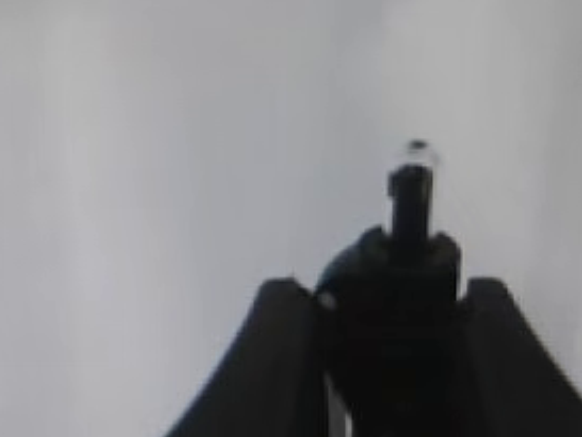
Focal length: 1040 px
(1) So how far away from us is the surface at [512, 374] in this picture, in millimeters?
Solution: From where the picture was taken, the surface at [512, 374] is about 94 mm away.
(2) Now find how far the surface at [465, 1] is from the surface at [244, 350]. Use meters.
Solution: From the surface at [244, 350] to the surface at [465, 1] it is 0.099 m.
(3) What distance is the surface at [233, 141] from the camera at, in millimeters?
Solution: In camera coordinates, the surface at [233, 141] has a depth of 193 mm.
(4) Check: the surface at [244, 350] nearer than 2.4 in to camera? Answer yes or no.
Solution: no
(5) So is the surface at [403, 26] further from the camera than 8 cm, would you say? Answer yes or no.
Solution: yes
